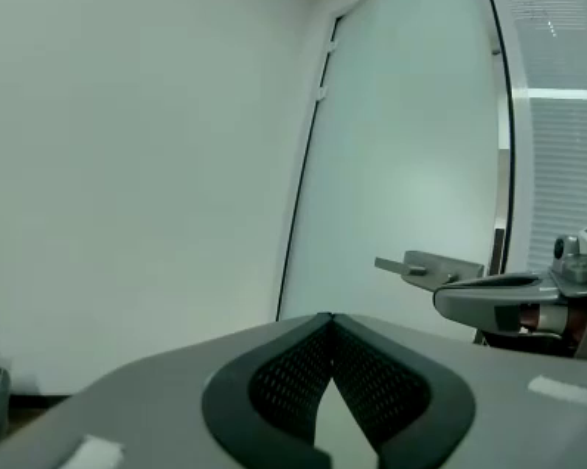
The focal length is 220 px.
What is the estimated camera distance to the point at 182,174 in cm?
81.4

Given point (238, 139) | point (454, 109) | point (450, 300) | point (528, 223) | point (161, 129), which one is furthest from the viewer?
point (238, 139)

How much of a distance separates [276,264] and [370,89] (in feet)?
2.980

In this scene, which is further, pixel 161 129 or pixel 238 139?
pixel 238 139

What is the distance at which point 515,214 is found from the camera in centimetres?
40.5

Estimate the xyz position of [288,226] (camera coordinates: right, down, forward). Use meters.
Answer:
(-0.025, -0.038, 1.059)

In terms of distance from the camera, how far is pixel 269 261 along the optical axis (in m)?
1.100

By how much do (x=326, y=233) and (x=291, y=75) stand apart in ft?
2.839

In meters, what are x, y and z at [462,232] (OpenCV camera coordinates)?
(0.482, 0.003, 0.530)

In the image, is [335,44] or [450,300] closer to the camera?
[450,300]

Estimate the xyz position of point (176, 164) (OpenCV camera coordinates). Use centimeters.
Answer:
(-45.2, -25.6, 79.2)

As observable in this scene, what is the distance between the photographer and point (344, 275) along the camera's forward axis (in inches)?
32.83

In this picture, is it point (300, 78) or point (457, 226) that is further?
point (300, 78)

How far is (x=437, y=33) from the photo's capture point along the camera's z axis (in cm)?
55.4

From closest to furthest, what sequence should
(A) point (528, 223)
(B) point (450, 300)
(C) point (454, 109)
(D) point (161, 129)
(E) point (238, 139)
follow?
(B) point (450, 300) < (A) point (528, 223) < (C) point (454, 109) < (D) point (161, 129) < (E) point (238, 139)

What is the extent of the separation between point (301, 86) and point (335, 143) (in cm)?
43.6

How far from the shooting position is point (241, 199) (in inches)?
38.35

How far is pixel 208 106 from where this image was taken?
0.815 metres

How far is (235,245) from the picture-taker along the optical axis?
0.992 meters

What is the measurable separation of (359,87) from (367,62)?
0.454 feet

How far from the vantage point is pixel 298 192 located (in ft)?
3.422

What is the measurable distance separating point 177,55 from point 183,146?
377 millimetres

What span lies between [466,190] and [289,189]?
750 millimetres
